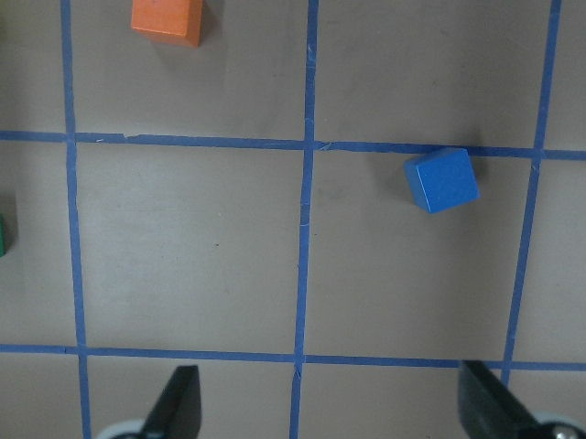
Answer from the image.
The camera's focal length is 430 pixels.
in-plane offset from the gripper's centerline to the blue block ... Right 4.8 in, up 2.8 in
